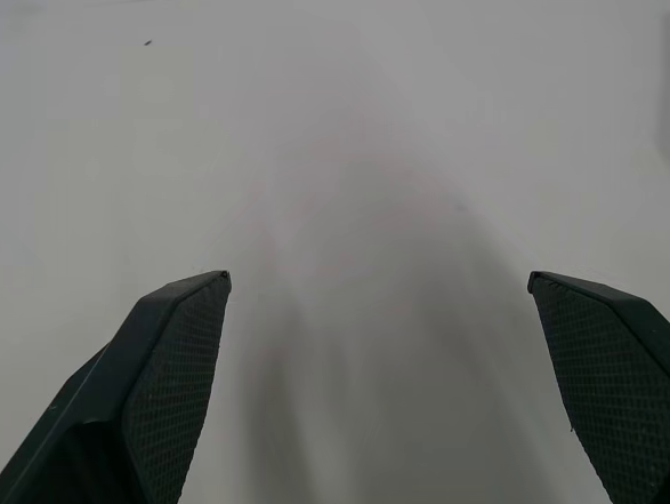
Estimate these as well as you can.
**Question:** Of the two, the spot at pixel [514, 461] and the spot at pixel [170, 328], which one is farther back?
A: the spot at pixel [514, 461] B: the spot at pixel [170, 328]
**Answer:** A

**Question:** What's the z-distance of the spot at pixel [437, 289] from the camera?
A: 0.228 m B: 0.143 m
**Answer:** B

**Question:** Checking: how far is the spot at pixel [321, 423] from my camera right now?
A: 0.081 m B: 0.122 m C: 0.035 m D: 0.054 m
**Answer:** B

**Question:** How far back is the spot at pixel [443, 226] relative to the spot at pixel [629, 492], as seen by the camera?
A: 0.364 m B: 0.183 m C: 0.092 m D: 0.046 m
**Answer:** C

**Question:** If I'm looking through this camera, how far away is the spot at pixel [199, 420]?
A: 0.083 m B: 0.177 m
**Answer:** A

